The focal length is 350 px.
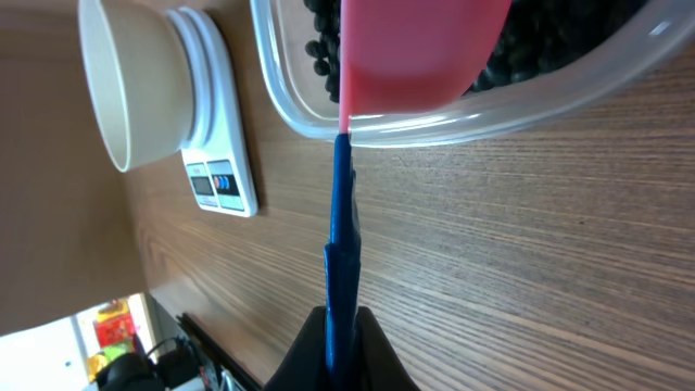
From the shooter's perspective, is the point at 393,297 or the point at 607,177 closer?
the point at 607,177

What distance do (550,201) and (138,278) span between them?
3.820ft

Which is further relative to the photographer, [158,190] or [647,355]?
[158,190]

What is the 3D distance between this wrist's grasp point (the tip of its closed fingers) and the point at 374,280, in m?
0.165

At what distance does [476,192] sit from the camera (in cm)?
18.1

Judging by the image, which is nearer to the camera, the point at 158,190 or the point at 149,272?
the point at 158,190

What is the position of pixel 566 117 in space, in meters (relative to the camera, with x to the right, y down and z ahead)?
(0.091, -0.032, 0.143)

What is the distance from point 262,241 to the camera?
0.383 m

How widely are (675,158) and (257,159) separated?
12.03 inches

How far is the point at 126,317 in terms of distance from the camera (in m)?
2.344

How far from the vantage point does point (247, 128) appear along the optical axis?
35.2 centimetres

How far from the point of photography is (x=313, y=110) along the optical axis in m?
0.160

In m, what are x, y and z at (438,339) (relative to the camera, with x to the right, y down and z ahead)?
(0.060, 0.091, 0.221)

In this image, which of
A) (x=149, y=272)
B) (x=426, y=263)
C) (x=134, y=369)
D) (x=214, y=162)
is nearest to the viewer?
(x=426, y=263)

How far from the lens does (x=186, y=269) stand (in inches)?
26.02

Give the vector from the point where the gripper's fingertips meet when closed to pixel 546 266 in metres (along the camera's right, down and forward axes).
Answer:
(0.094, -0.002, 0.067)

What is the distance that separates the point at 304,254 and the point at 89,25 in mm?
318

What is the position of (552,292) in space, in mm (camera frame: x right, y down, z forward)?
(97, 45, 163)

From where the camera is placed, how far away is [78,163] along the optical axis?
935 mm

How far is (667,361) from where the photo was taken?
0.444ft

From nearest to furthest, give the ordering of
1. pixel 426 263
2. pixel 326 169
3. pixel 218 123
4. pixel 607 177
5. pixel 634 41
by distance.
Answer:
pixel 634 41 → pixel 607 177 → pixel 426 263 → pixel 326 169 → pixel 218 123

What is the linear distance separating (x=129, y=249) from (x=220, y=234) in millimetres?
726

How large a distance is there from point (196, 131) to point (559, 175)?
1.046 feet

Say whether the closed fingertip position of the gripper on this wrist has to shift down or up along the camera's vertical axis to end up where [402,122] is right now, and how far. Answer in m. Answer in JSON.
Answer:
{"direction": "up", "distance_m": 0.059}

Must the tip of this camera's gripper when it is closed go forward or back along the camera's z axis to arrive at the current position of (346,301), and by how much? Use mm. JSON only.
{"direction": "back", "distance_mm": 23}

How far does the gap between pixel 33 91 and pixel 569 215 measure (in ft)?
3.814

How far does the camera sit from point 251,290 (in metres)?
0.438
